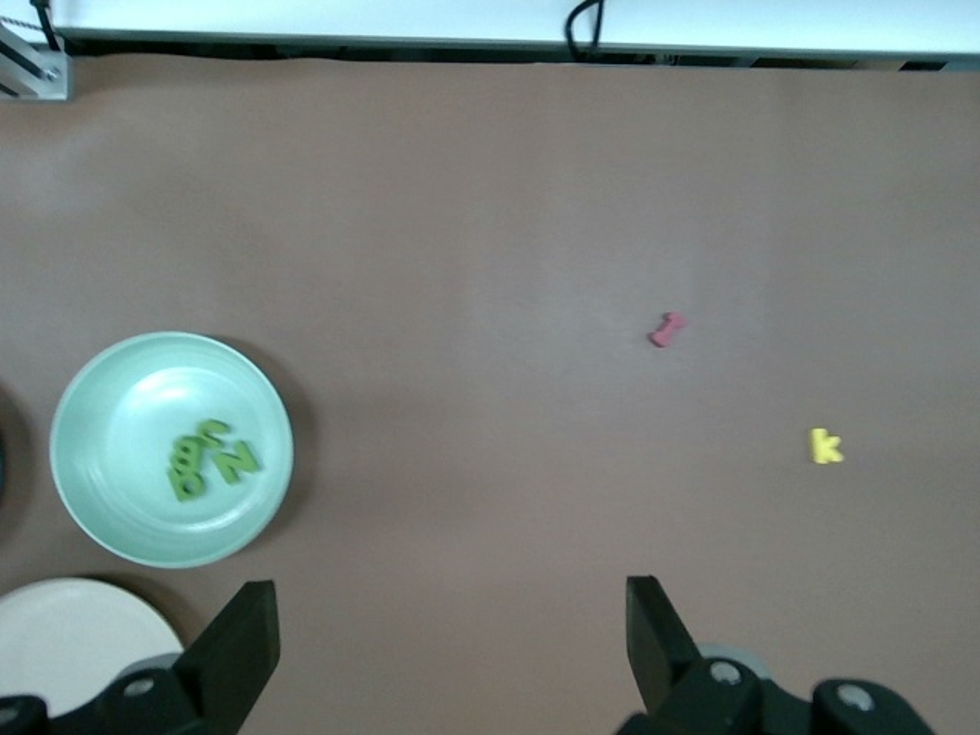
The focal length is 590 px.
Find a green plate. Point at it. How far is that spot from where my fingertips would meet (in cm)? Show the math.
Where the fingertips would meet: at (454, 585), depth ≈ 16.4 cm
Green plate: at (147, 391), depth ≈ 51.7 cm
Ahead = object depth - fingertip depth = 51.7 - 16.4 = 35.3 cm
Right of the fingertips ≈ -29.3 cm
Down from the fingertips ≈ -4.1 cm
Distance = sqrt(ahead^2 + right^2 + down^2) = sqrt(35.3^2 + (-29.3)^2 + (-4.1)^2) = 46.1 cm
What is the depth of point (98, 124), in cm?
51.8
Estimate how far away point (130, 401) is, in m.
0.516
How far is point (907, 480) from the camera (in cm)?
55.9
